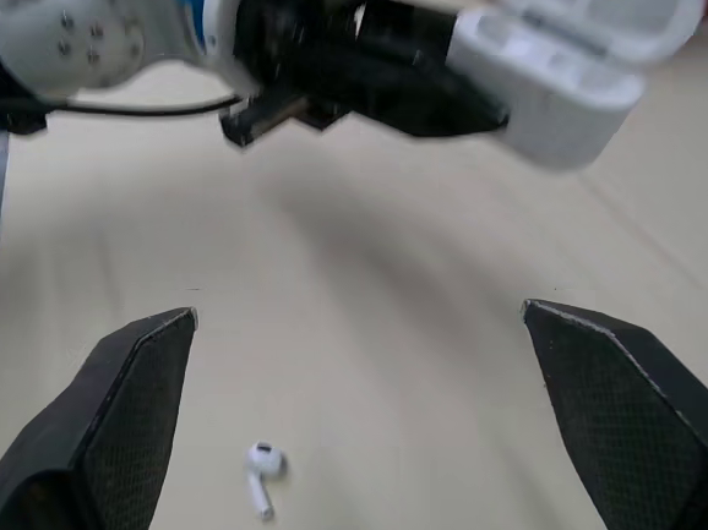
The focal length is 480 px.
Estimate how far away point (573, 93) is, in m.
0.117
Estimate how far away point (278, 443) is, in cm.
22.3
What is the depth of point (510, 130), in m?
0.138
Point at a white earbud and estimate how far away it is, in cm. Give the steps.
Position in the image: (265, 459)
Edges: (265, 443), (265, 519)
Size in the image = 519 - 443 = 76 px
Physical size ~ 3.1 cm
Depth = focal length * physical size / size in the image = 480 * 3.1 / 76 = 19.6 cm
